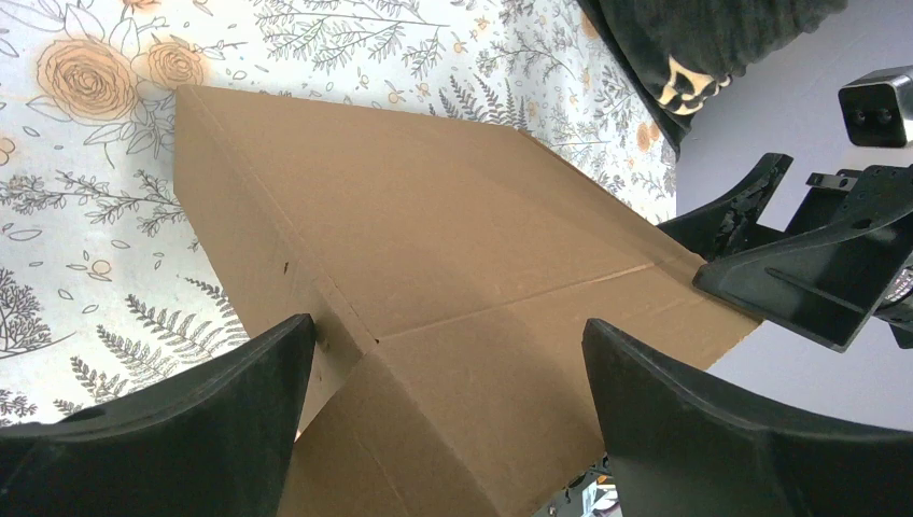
the plain brown corrugated-cardboard paper box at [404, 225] lateral position vs fingertips	Left 0.8 in.
jaw tips to the plain brown corrugated-cardboard paper box forward along the gripper's pointing direction	1.9 in.
